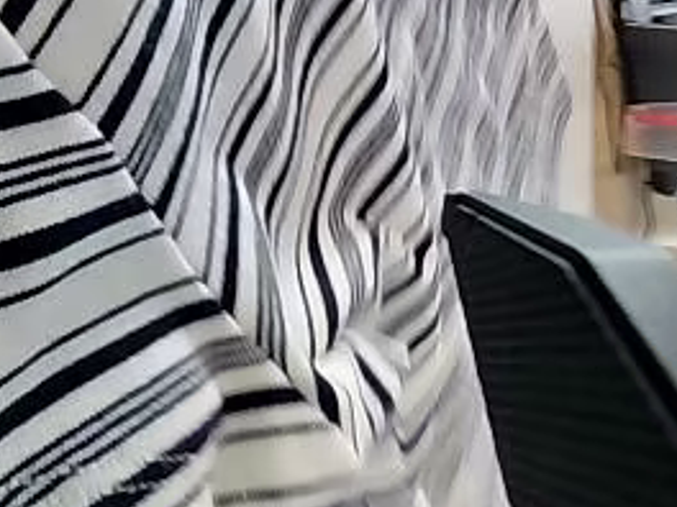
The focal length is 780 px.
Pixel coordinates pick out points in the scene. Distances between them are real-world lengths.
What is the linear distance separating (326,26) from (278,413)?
0.093 m

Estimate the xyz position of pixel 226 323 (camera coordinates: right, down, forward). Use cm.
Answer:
(-2.0, 1.2, 13.7)

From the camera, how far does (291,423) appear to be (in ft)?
0.493

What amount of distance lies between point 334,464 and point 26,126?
95mm

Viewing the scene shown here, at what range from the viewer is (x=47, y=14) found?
0.104 m

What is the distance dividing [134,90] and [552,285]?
7.3 centimetres

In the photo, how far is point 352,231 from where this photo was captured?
0.193m

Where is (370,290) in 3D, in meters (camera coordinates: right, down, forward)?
(0.007, 0.009, 0.199)

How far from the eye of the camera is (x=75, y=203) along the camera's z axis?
108 mm

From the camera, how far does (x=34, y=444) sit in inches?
4.23

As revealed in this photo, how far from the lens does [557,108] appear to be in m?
0.398

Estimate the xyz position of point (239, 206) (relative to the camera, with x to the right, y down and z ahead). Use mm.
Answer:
(-19, -9, 148)

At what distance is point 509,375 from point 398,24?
15.4 cm

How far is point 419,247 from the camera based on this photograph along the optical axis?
22.4 cm

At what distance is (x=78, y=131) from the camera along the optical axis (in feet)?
0.348

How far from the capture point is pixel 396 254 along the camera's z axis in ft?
0.700
